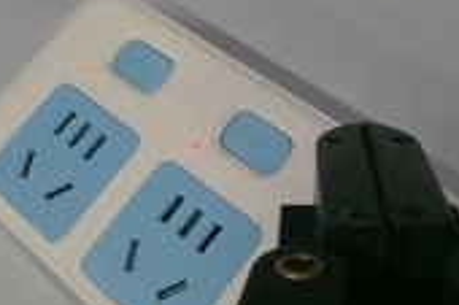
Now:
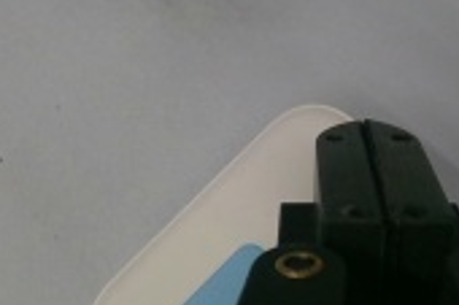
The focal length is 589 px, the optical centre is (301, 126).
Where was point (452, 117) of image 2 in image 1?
[229, 6]
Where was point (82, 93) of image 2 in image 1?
out of view
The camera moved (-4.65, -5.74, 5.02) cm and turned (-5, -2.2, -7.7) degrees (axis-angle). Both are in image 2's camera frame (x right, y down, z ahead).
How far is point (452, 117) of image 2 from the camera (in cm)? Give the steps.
Match in image 1: (229, 6)
Lens distortion: small
Without the rotation = (229, 6) rotated by (5, 2.2, 7.7) degrees = (271, -55)
Shift in x = 271 - 452 = -181 px
Pixels from centre = 271 - 301 = -30 px
Depth = (focal length * move right - pixels from centre * move ahead) / shift = (589 * (-4.65) - (-30) * 5.02) / (-181) = (-2738.85 - (-150.6)) / (-181) = -2588.25 / (-181) = 14.3 cm
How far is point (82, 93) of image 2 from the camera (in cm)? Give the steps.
Match in image 1: out of view, so can't triangulate
Depth ~ 16.7 cm
